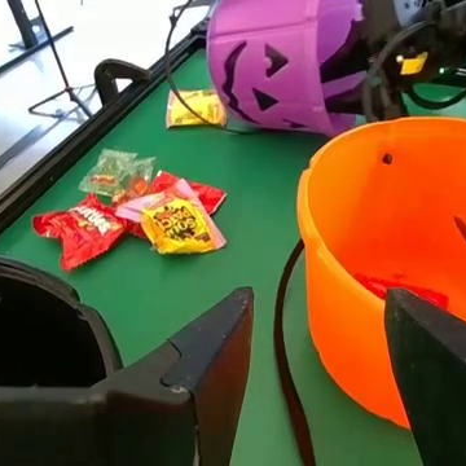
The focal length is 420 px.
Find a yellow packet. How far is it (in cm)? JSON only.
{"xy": [180, 228], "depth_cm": 36.3}
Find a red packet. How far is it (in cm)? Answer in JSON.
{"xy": [88, 227], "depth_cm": 36.9}
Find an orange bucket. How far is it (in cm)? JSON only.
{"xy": [453, 209], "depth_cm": 30.5}
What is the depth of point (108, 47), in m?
2.70
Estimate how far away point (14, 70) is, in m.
2.47
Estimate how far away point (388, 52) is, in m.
0.36
